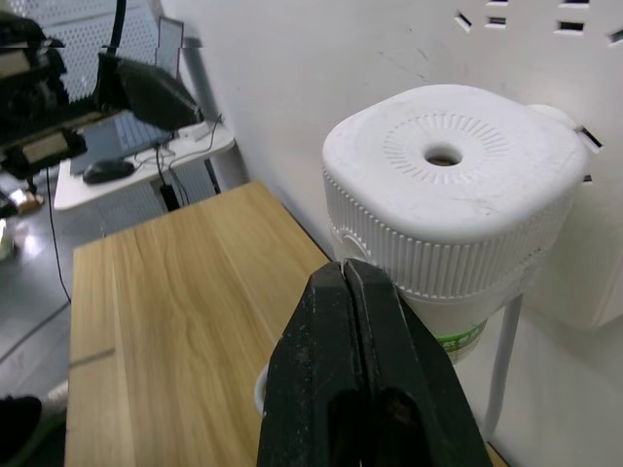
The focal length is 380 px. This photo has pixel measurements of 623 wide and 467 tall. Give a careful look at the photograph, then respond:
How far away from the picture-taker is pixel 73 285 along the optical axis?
50.8 cm

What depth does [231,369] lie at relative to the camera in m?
0.363

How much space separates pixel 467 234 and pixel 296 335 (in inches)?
1.56

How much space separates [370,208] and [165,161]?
0.847 metres

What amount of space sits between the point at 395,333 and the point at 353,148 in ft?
0.153

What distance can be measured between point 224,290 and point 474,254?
39.8 centimetres

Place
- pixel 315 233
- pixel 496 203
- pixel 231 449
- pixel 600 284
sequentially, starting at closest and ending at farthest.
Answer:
pixel 496 203 → pixel 600 284 → pixel 231 449 → pixel 315 233

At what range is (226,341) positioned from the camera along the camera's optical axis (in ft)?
1.273

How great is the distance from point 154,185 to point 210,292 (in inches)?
19.70

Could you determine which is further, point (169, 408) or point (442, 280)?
point (169, 408)

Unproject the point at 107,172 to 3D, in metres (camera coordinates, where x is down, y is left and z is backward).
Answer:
(-0.138, 0.453, -0.828)

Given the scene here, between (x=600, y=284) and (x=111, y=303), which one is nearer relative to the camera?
(x=600, y=284)

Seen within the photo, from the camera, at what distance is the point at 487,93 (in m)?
0.100

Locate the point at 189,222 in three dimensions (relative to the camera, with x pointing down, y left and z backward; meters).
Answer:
(-0.019, 0.186, -0.572)

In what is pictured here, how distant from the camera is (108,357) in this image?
40.2 centimetres

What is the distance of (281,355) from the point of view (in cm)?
6.7

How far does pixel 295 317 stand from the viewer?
77 mm

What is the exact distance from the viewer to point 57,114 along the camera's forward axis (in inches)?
7.56

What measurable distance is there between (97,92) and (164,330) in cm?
28.9

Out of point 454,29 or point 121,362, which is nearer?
point 454,29

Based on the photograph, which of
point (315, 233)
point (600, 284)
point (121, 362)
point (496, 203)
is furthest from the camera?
point (315, 233)

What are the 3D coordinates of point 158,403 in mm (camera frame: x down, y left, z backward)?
(156, 143, -349)

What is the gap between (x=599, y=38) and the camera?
0.103 meters
